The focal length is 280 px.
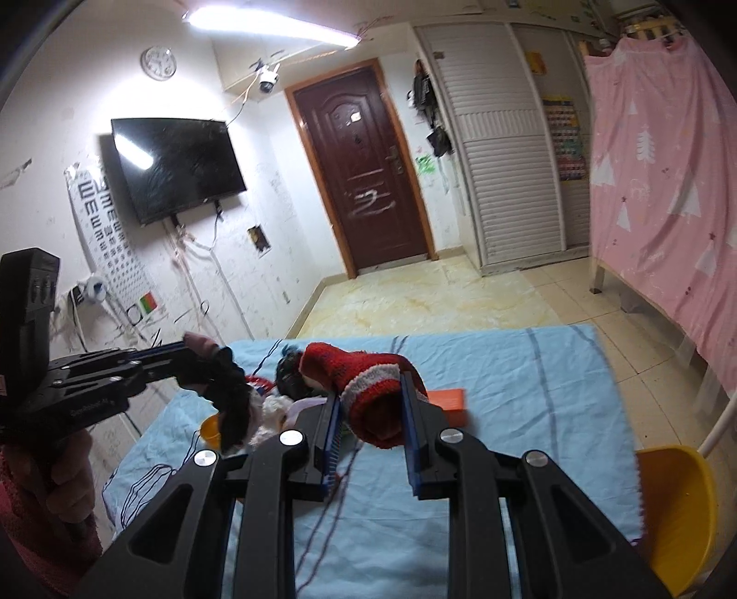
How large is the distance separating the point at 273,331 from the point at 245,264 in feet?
1.594

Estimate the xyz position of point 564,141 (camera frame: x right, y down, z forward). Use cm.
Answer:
(148.8, -132.1, 146.6)

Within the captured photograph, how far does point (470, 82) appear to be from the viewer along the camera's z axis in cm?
135.2

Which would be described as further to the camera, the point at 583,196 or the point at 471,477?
the point at 583,196

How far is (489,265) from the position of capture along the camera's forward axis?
6.622 ft

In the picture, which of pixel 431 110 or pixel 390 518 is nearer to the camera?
pixel 390 518

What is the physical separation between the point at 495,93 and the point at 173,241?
2.175m

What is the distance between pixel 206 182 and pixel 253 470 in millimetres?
1642

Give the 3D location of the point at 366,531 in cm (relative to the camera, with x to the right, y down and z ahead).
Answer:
(-0.2, 15.4, 15.8)

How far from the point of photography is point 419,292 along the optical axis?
2153 millimetres

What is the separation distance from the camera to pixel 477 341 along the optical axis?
12.10 inches

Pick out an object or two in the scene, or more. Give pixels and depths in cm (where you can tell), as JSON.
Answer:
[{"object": "white band", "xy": [371, 377]}, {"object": "yellow tub", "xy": [676, 507]}, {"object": "yellow cap", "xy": [210, 428], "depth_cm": 27.6}]

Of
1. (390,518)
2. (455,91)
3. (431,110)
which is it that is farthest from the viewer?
(431,110)

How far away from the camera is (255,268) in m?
1.757

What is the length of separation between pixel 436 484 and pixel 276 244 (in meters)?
2.235

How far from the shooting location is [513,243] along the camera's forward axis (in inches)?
75.29

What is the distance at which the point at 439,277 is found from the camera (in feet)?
7.536

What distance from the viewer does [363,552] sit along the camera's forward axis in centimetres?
14.2
